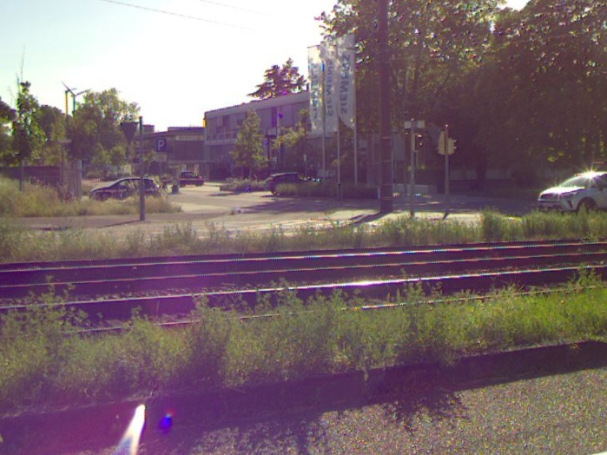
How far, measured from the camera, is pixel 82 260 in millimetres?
11780

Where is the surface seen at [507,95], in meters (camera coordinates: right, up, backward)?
(11.49, 7.27, -48.78)

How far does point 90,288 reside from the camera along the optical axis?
10270 mm

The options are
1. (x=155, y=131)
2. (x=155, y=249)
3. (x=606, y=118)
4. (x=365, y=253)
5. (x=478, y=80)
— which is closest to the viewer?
(x=155, y=249)

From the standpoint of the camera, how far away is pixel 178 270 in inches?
483

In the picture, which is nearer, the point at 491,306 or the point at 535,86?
the point at 491,306

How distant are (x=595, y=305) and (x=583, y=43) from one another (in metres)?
42.5

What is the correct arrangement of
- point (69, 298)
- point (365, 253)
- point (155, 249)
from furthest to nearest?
point (365, 253) → point (155, 249) → point (69, 298)

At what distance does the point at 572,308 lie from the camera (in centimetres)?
750

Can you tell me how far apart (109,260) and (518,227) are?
9693 millimetres

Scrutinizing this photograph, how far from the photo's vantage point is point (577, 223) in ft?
63.6

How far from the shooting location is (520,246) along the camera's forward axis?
54.4ft

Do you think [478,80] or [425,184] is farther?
[425,184]

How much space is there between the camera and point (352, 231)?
15.7 metres

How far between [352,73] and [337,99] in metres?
9.13

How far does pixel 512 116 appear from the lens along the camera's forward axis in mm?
46435

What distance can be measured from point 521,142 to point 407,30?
14253 mm

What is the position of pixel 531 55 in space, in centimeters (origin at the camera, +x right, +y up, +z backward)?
(1234, 909, -4685)

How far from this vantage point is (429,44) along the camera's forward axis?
5933 cm

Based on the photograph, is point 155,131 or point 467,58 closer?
point 155,131

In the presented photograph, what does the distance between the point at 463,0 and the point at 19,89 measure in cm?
3917

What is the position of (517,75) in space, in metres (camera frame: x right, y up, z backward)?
(11.72, 8.08, -47.14)

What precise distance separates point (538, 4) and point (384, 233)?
3655cm
